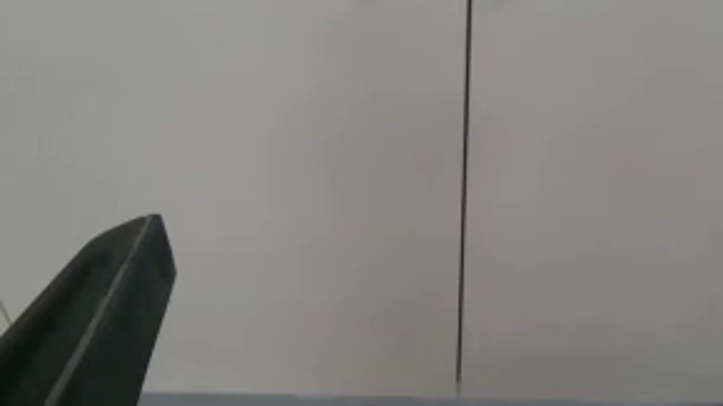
Question: the depth at point (133, 83)? I need it in m. A rough figure will do. Answer in JSON.
Answer: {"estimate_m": 0.56}

Question: Estimate how far from the lens point (327, 325) is. I need it in m. A rough figure will do. Answer in JSON.
Answer: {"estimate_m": 0.70}

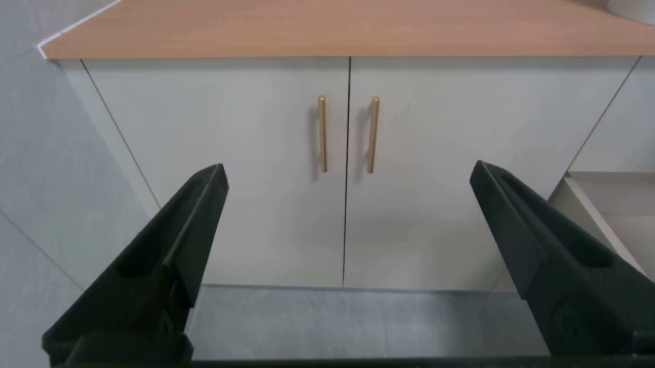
Question: the depth at point (98, 146)? I need it in m. A rough figure will do. Answer in JSON.
Answer: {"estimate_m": 0.58}

Question: Estimate how far from the lens point (170, 50) is. I need it in m. A rough figure will do. Answer in JSON.
Answer: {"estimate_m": 0.46}

